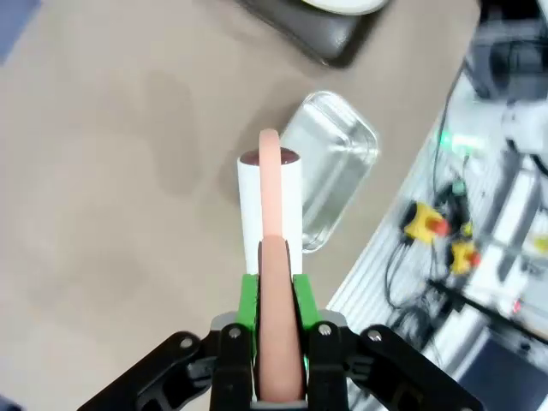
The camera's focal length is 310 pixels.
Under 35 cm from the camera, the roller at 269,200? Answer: yes
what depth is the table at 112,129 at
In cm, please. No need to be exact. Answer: Maybe 32 cm.
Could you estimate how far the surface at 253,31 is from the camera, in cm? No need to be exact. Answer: Approximately 35 cm.
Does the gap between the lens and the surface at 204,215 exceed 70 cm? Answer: no
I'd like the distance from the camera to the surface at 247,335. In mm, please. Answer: Approximately 109 mm.
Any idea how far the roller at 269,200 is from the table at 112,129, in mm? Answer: Around 261 mm, point to point.
